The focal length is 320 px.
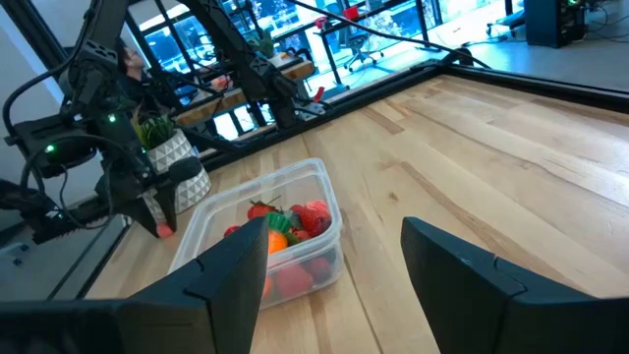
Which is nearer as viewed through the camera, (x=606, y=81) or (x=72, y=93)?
(x=72, y=93)

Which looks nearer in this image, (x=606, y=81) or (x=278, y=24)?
(x=606, y=81)

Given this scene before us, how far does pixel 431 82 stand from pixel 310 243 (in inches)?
23.31

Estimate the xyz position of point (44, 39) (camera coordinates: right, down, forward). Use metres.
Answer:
(-0.454, -0.234, 0.534)

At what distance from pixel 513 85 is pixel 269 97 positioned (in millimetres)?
450

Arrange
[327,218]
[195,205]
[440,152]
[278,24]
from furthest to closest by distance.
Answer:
1. [278,24]
2. [195,205]
3. [440,152]
4. [327,218]

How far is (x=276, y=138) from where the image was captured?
28.45 inches

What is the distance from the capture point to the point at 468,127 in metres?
0.475

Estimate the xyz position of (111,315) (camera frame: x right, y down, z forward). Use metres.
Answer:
(-0.021, 0.014, 0.033)

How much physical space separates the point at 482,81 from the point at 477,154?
11.12 inches

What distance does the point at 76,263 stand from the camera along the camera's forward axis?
22.51 inches

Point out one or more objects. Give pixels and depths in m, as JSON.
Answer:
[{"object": "leafy green plant", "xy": [161, 133], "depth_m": 0.569}, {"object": "tupperware", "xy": [307, 268], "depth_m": 0.297}]

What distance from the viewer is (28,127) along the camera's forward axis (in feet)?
1.303

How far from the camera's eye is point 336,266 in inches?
11.90

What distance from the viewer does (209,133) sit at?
2.403 ft

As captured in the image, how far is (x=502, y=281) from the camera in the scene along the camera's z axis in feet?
0.207

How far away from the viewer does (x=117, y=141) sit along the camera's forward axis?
0.438m

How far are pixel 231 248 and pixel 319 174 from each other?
0.951 feet
